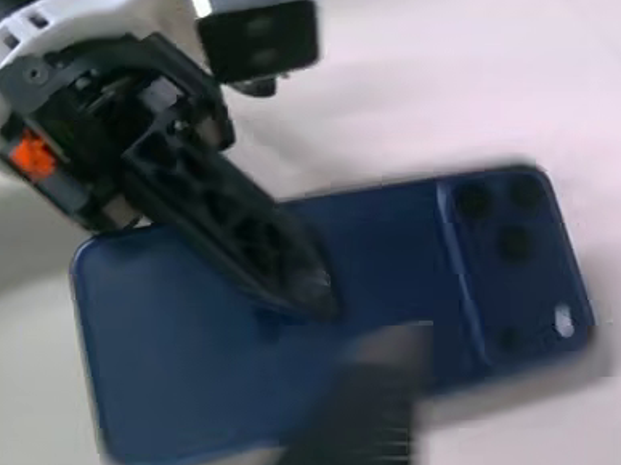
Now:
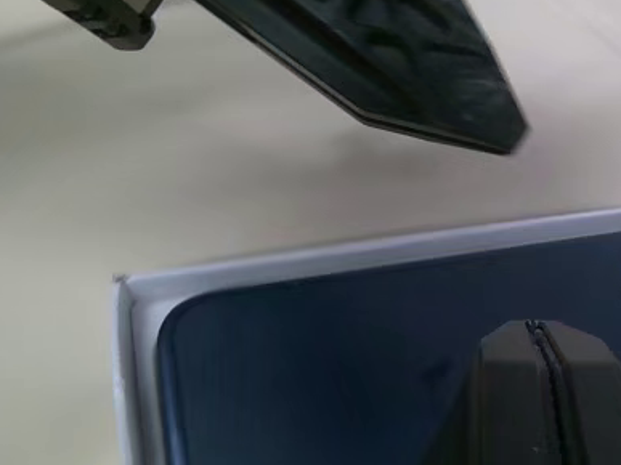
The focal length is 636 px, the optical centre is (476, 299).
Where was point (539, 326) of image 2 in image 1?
on the gripper
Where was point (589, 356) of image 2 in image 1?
on the gripper
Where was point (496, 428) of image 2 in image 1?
on the gripper
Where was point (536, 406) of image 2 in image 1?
on the gripper
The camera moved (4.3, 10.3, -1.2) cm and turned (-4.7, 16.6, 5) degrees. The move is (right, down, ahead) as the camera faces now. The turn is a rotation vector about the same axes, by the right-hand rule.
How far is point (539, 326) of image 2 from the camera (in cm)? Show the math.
In image 1: it moves with the camera, so can't triangulate
Estimated depth: about 9.3 cm
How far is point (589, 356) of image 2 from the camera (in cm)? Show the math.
In image 1: it moves with the camera, so can't triangulate
Estimated depth: about 7.8 cm
